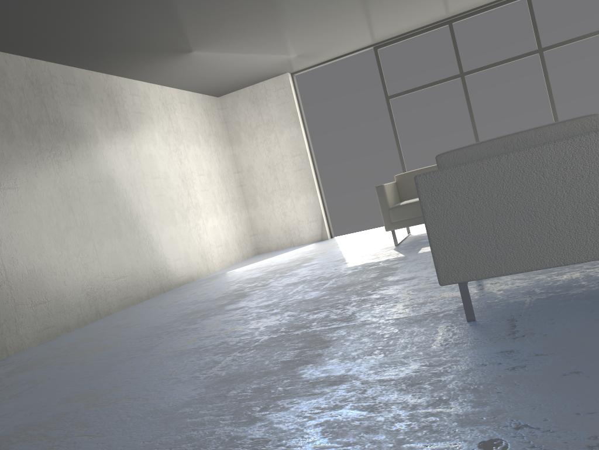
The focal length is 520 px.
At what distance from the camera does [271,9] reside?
5046 millimetres

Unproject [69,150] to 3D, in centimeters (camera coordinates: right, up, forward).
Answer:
(-221, 71, 498)

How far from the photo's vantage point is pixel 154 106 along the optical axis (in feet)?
21.0

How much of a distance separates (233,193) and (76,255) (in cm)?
328

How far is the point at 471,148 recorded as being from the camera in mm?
1956

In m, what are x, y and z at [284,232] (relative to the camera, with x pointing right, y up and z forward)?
(-0.23, -0.11, 7.86)

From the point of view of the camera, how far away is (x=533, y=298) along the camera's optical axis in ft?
6.84

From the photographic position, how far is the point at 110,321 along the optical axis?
15.0 ft

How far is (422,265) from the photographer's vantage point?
3499 millimetres

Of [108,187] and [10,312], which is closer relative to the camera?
[10,312]

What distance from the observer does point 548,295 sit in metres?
2.07

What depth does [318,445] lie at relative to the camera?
129 cm

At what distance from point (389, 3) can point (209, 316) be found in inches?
159

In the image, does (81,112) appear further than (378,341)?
Yes

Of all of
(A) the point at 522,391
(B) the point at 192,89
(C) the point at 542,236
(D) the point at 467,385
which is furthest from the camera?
(B) the point at 192,89

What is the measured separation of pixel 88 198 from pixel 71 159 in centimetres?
40

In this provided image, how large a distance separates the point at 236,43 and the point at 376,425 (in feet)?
17.0

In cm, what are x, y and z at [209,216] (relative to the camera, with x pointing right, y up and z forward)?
(-122, 12, 704)

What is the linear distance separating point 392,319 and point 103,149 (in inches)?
163

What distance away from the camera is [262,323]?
2888 mm

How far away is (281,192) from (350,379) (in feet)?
20.4

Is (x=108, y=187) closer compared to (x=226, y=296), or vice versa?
(x=226, y=296)

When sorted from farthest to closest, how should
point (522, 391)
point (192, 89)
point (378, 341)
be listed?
point (192, 89) → point (378, 341) → point (522, 391)
